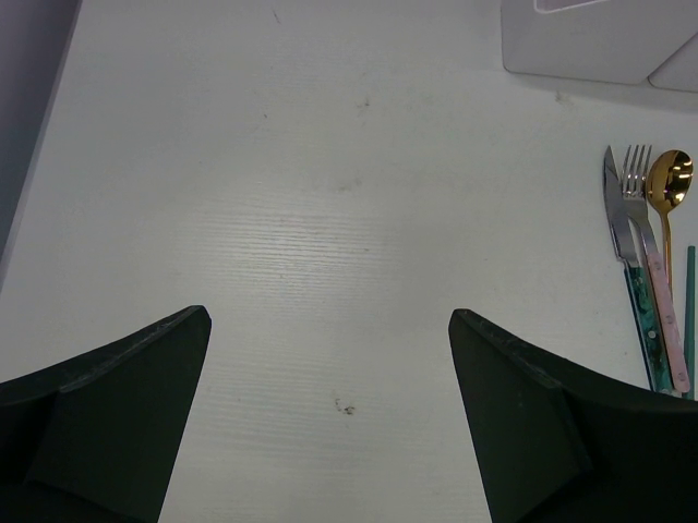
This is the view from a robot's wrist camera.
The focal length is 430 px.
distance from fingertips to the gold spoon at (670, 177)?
37.9 cm
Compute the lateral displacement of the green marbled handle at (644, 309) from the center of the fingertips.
25.4 cm to the right
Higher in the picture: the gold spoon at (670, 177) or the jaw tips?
The gold spoon at (670, 177)
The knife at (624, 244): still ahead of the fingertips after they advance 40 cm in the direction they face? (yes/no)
No
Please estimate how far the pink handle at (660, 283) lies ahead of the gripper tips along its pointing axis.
13.3 cm
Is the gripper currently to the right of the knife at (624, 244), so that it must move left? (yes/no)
No
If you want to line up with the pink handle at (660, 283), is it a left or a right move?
Right
